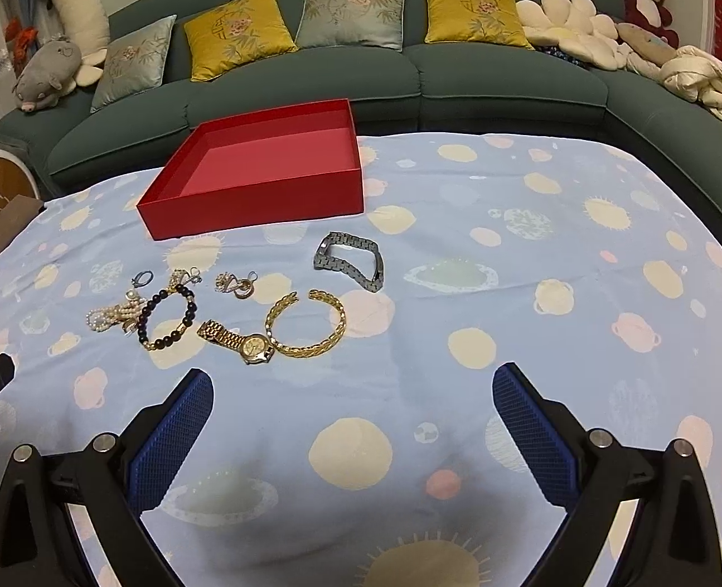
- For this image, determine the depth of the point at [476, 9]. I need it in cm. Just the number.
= 91.4
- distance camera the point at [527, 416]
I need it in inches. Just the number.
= 3.5
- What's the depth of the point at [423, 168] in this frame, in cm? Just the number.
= 38.3
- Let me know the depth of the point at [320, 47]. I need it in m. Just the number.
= 1.032
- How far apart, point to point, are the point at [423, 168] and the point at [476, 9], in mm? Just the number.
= 1123
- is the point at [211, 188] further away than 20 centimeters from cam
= yes
